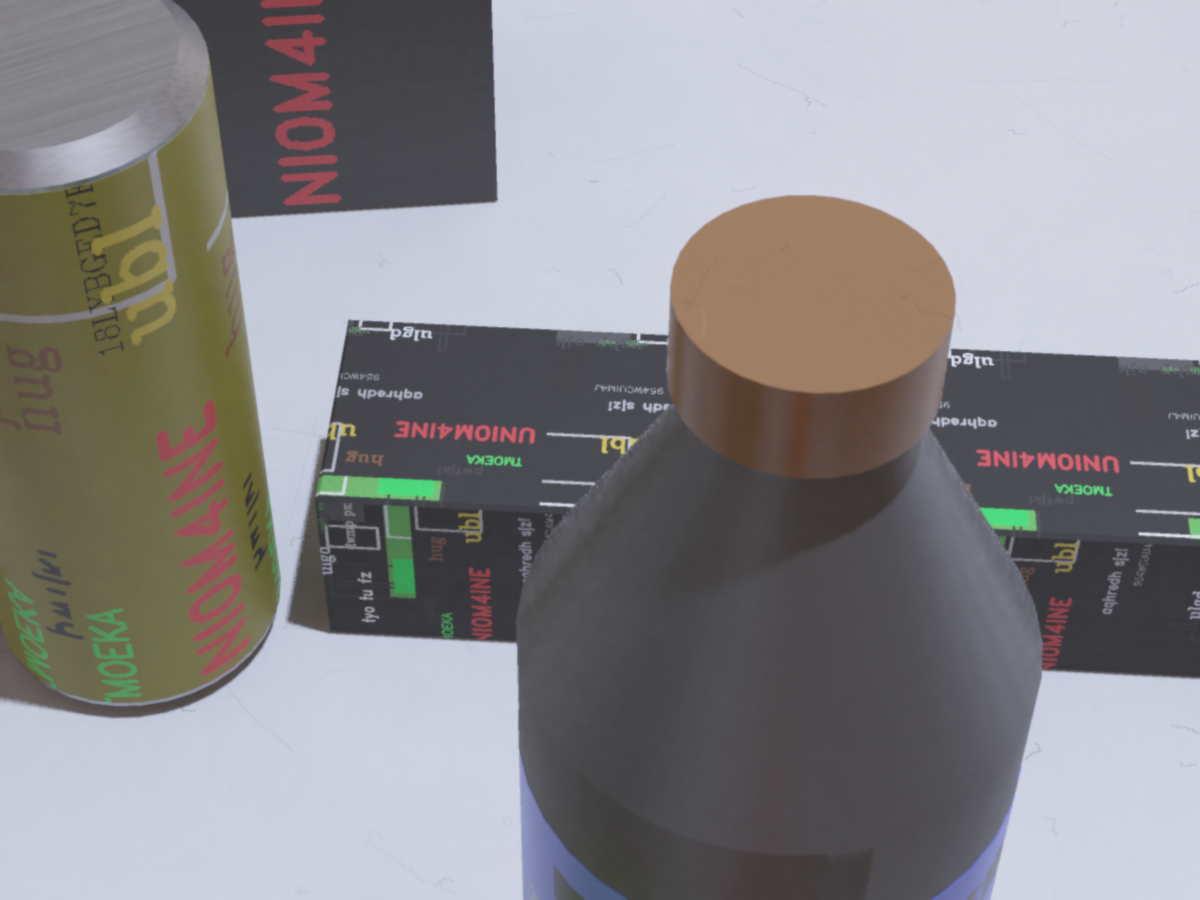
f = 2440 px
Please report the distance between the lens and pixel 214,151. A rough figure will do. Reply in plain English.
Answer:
Along the camera's viewing axis, pixel 214,151 is 38 cm out.
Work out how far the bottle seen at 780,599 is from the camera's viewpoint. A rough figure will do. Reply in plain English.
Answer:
The bottle seen at 780,599 sits 27 cm from the camera.
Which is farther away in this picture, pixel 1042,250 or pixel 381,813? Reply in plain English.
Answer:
Comparing how far pixel 1042,250 and pixel 381,813 are from the camera, the farther is pixel 1042,250.
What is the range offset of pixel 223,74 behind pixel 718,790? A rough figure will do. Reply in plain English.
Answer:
The distance from the camera to pixel 223,74 exceeds that to pixel 718,790 by 24 cm.
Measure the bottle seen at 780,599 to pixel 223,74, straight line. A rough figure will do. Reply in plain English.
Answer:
A straight line from the bottle seen at 780,599 to pixel 223,74 would be 28 cm long.
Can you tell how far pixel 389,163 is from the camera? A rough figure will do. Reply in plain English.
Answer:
Pixel 389,163 appears at a camera distance of 54 cm.
